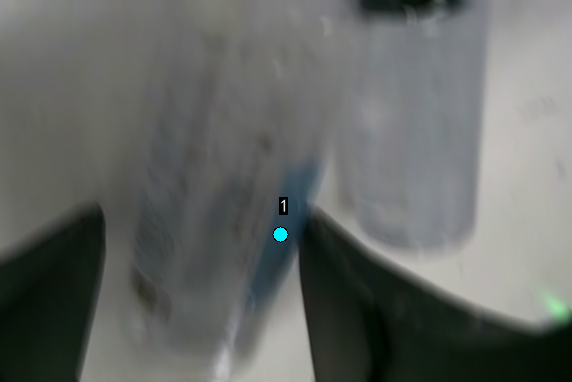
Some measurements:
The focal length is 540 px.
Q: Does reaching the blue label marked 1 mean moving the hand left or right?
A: right
